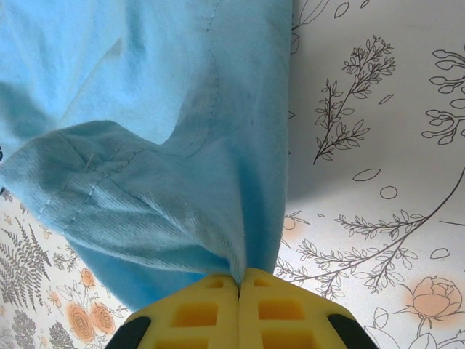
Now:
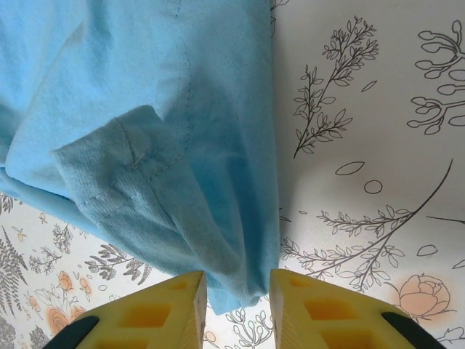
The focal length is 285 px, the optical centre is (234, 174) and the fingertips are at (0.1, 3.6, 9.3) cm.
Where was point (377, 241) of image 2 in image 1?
[392, 243]
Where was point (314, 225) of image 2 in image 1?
[332, 228]
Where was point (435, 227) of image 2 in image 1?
[448, 232]
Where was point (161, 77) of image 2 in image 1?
[191, 88]
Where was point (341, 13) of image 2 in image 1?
[361, 32]
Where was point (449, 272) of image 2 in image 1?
[461, 275]
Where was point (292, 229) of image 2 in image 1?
[310, 231]
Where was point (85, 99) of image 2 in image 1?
[117, 106]
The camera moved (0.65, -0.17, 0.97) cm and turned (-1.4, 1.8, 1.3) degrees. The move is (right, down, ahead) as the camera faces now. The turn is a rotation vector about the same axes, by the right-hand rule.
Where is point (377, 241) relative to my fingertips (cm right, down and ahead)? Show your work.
In image 1: (392, 243)
Lens distortion: small
Corrected for the turn = (392, 243) rotated by (1.4, -1.8, -1.3) degrees = (381, 231)
Disparity in y = 231 - 241 = -10 px
Pixels from centre = 231 - 174 = 57 px
Depth = (focal length * move down - pixels from centre * move ahead) / disparity = (285 * (-0.17) - 57 * 0.97) / (-10) = (-48.45 - 55.29) / (-10) = -103.74 / (-10) = 10.4 cm
Right of the camera = (x - centre x) * depth / focal length = (377 - 234) * 10.4 / 285 = 5.2 cm
Down from the camera = (y - centre y) * depth / focal length = (241 - 174) * 10.4 / 285 = 2.4 cm
From the fingertips = (right, down, depth) - fingertips = (5.2, 2.4, 10.4) - (0.1, 3.6, 9.3) = (5.1, -1.2, 1.1) cm
Between the fingers? no
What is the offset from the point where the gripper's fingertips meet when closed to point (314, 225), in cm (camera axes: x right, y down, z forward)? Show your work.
In image 1: (332, 228)
Lens distortion: small
Corrected for the turn = (332, 228) rotated by (1.4, -1.8, -1.3) degrees = (323, 218)
Disparity in x = 323 - 314 = 9 px, too small to triangulate
Estimated depth: about 12.4 cm
Right of the camera = (x - centre x) * depth / focal length = (314 - 234) * 12.4 / 285 = 3.5 cm
Down from the camera = (y - centre y) * depth / focal length = (225 - 174) * 12.4 / 285 = 2.2 cm
From the fingertips = (right, down, depth) - fingertips = (3.5, 2.2, 12.4) - (0.1, 3.6, 9.3) = (3.4, -1.4, 3.1) cm
Between the fingers? no
